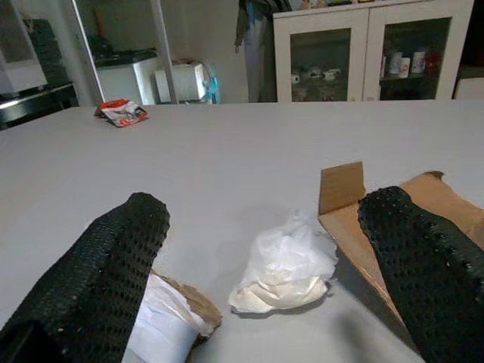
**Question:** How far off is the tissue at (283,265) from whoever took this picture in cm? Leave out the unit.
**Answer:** 16.9

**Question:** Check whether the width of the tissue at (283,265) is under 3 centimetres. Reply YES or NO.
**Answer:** NO

